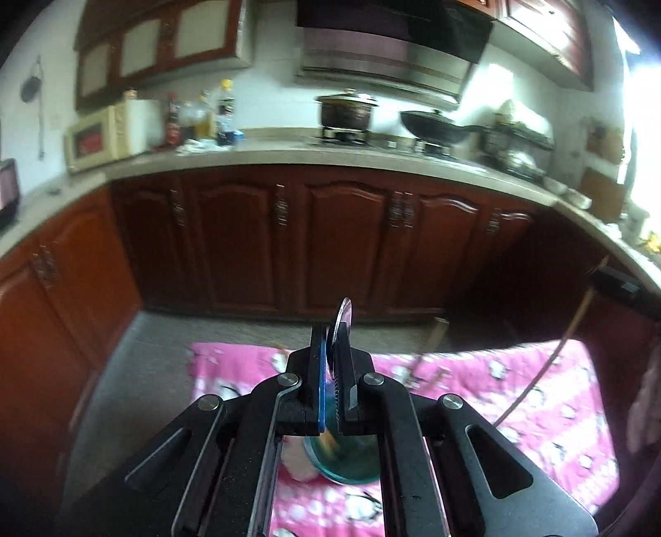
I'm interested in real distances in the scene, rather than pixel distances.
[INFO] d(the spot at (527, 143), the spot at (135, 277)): 87.1 in
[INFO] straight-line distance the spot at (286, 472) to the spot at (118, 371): 42.7 in
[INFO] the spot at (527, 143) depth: 38.2 in
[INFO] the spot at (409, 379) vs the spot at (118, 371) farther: The spot at (118, 371)
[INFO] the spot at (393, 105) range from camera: 43.6 in
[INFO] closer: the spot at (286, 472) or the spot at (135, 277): The spot at (286, 472)
